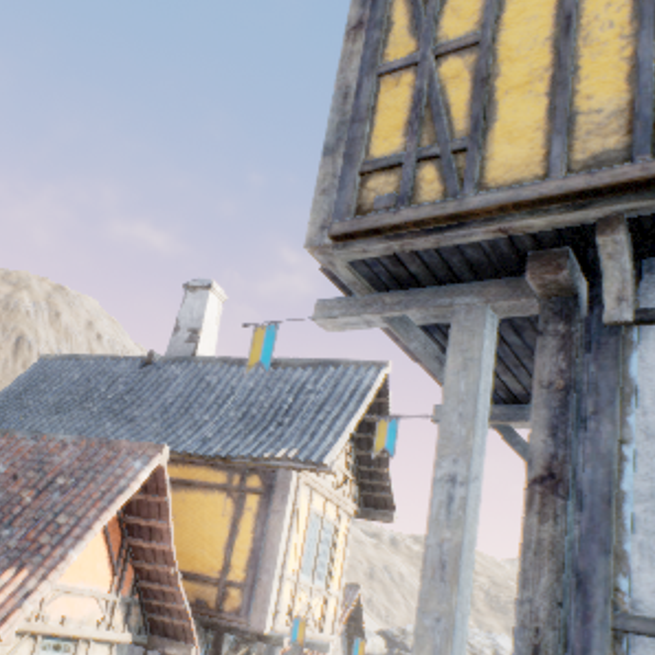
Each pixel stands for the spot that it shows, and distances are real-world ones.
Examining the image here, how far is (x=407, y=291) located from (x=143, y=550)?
7.59 meters

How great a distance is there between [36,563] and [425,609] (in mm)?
5895

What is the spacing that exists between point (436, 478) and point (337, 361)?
37.2ft

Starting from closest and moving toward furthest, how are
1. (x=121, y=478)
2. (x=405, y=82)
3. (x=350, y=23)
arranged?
1. (x=405, y=82)
2. (x=350, y=23)
3. (x=121, y=478)

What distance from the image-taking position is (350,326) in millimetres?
6191

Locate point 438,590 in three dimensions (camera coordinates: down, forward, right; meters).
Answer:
(1.75, 4.72, 0.69)

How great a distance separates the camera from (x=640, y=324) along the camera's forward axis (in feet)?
15.5

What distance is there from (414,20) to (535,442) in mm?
3403

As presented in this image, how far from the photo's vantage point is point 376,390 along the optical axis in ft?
53.2

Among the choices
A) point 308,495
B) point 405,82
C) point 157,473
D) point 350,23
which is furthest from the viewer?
point 308,495

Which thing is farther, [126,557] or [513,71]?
[126,557]

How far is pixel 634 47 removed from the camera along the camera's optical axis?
490cm

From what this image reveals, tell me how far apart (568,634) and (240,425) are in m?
11.1

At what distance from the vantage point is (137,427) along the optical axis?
1499 centimetres

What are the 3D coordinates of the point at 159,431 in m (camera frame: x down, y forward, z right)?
(2.30, 14.75, -3.70)

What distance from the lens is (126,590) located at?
1115 centimetres

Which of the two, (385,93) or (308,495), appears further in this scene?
(308,495)

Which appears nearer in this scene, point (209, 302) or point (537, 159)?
point (537, 159)

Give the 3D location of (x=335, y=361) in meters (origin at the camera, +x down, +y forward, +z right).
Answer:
(0.85, 16.40, 0.04)

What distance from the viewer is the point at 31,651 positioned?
927 centimetres

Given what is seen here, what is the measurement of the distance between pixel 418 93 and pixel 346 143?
614mm

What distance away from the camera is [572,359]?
5018 millimetres

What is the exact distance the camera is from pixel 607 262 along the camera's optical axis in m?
4.73
